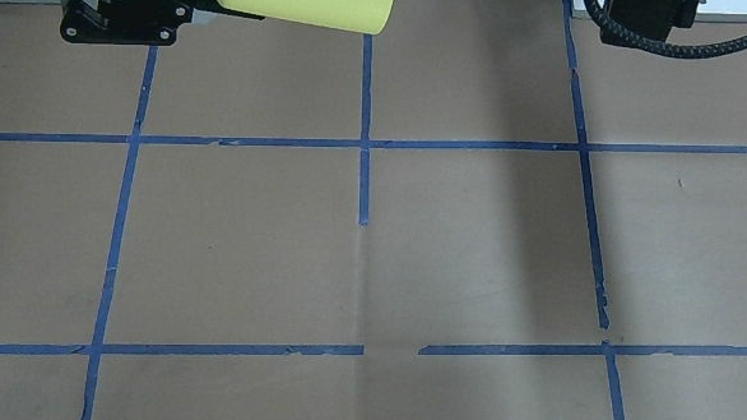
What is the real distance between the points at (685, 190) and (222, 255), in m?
0.493
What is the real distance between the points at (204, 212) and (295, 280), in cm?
12.2
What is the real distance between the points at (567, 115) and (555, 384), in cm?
31.9
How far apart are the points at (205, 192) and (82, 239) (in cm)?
13.1
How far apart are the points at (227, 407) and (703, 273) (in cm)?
48.9
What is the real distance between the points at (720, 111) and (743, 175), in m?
0.087
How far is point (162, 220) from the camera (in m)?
0.911
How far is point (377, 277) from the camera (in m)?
0.892
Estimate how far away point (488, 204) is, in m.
0.940
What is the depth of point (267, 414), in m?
0.821
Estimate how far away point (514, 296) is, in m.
0.884
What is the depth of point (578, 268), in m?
0.908
